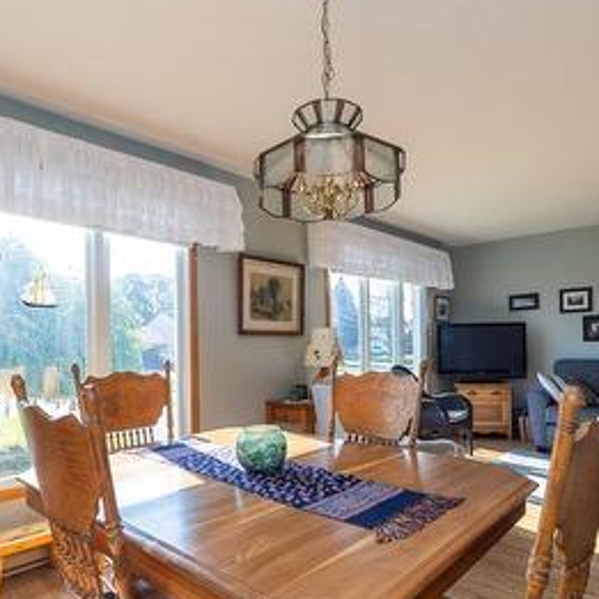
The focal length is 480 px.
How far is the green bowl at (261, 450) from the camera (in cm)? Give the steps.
Opposite edges: (234, 450), (288, 450)
Physical span ≈ 17.9 cm
Span in the image = 288 - 234 = 54 px
Distance = focal length × physical span / span in the image = 480 × 17.9 / 54 = 159.1 cm
